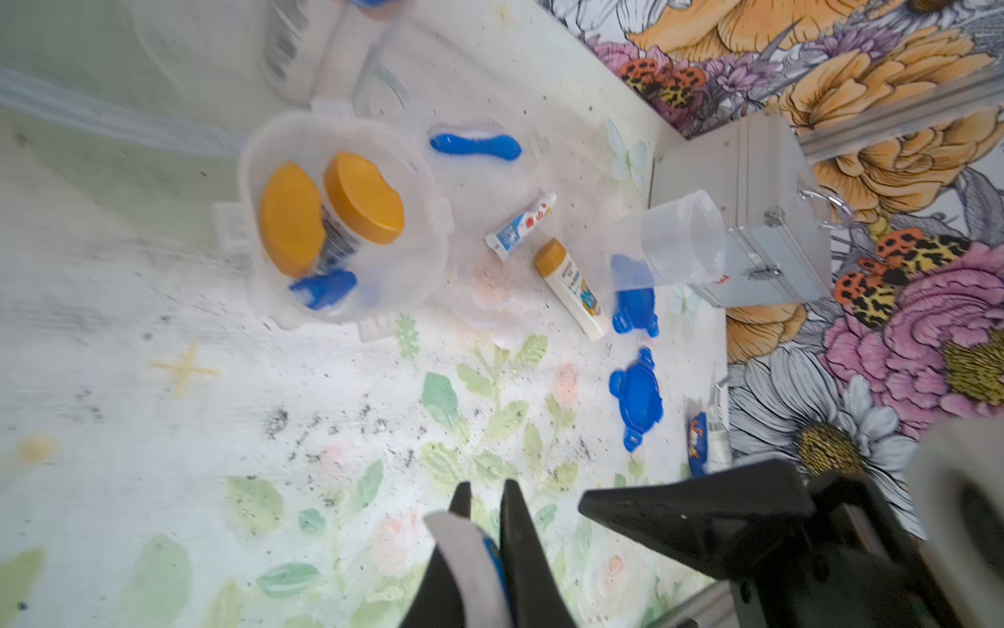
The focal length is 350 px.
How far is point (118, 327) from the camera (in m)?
0.193
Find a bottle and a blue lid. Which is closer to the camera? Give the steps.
Bottle: pixel (556, 265), depth ≈ 37.8 cm
Blue lid: pixel (319, 291), depth ≈ 16.4 cm
Compare the depths: 16.4 < 37.8
Answer: blue lid
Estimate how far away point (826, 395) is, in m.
0.606
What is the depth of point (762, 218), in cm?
41.3
